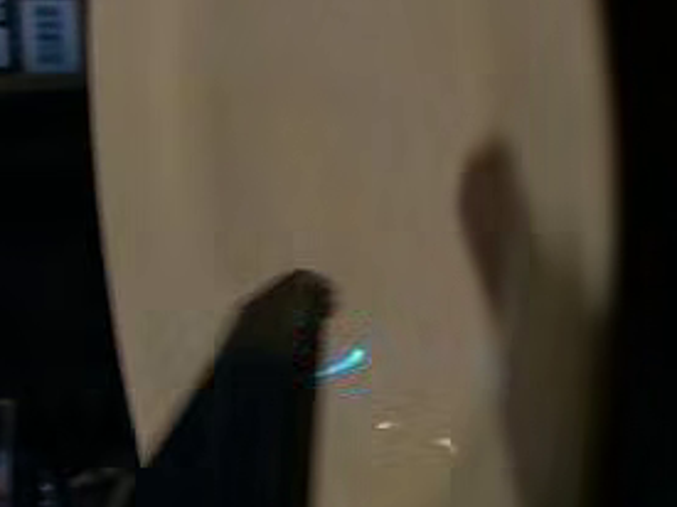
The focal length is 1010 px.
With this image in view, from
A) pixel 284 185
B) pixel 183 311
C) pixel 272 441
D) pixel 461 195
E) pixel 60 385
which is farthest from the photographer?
pixel 60 385

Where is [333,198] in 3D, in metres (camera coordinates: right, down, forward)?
(-0.001, -0.010, 0.170)

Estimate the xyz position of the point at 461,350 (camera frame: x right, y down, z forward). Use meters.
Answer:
(0.016, 0.013, 0.132)

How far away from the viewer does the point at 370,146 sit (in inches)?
6.09

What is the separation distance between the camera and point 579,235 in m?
0.082

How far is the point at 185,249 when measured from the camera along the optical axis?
0.781 ft

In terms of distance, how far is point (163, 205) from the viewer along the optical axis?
0.245m

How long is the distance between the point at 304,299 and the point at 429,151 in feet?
0.173

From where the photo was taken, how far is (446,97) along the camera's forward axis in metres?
0.131

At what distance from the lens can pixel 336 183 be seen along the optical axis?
16.8 cm

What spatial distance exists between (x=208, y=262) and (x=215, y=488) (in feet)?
0.522

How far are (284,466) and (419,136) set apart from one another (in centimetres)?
7.3

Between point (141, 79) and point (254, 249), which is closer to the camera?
point (254, 249)

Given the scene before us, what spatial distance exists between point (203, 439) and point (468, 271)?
59mm

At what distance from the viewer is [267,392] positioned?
0.081 metres

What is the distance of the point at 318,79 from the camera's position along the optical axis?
0.562 ft

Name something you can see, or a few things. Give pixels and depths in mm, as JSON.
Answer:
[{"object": "plate", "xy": [348, 92], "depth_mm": 161}]

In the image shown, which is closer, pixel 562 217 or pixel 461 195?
pixel 562 217
